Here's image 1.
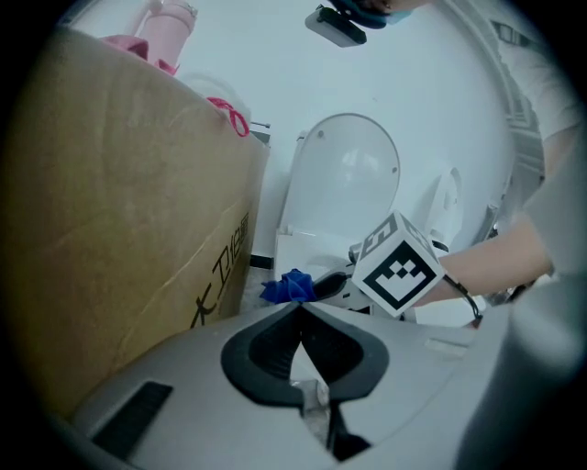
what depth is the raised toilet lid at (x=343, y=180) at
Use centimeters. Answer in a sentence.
That's 39 centimeters.
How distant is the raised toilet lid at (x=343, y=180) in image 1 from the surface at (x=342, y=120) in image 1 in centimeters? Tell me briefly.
Just about 18 centimeters.
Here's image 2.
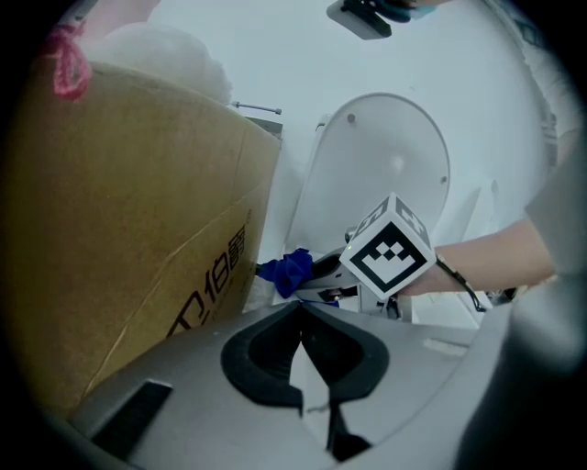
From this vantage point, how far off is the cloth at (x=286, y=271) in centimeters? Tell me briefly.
21 centimeters, roughly.
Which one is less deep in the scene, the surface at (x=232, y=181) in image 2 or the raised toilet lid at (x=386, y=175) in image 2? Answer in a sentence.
The closer one is the surface at (x=232, y=181) in image 2.
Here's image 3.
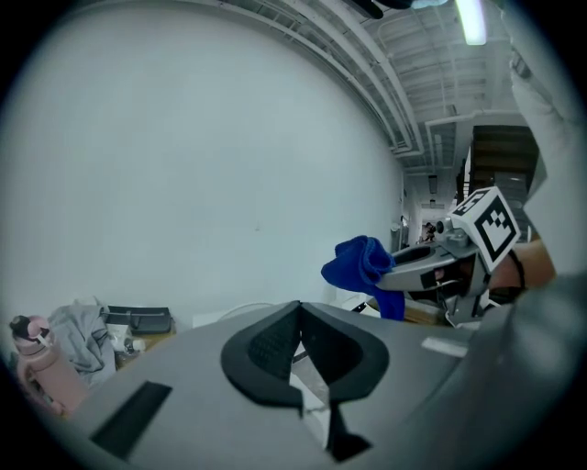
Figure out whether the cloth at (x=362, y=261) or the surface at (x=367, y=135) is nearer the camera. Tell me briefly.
the cloth at (x=362, y=261)
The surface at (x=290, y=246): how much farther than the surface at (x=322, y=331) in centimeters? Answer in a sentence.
The gap is 71 centimeters.
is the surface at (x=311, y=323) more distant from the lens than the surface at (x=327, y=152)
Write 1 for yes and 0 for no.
0
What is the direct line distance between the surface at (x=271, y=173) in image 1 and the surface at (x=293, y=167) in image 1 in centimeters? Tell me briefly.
Close to 27 centimeters.
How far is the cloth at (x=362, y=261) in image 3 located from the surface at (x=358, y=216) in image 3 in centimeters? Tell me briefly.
Around 120 centimeters, point to point.
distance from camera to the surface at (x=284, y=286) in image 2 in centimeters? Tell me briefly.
20 centimeters from the camera.
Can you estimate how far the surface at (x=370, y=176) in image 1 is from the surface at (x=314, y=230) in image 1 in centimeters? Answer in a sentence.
It's about 25 centimeters.
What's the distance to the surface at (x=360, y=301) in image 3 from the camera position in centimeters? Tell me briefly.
About 104 centimeters.
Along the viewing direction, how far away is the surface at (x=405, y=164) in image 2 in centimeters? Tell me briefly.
23 centimeters or so.
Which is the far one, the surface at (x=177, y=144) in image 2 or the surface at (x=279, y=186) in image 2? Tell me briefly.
Looks like the surface at (x=279, y=186) in image 2.
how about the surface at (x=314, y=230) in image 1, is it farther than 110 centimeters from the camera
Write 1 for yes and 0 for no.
0
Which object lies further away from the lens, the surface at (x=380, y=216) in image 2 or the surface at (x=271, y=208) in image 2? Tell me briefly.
Farther: the surface at (x=271, y=208) in image 2
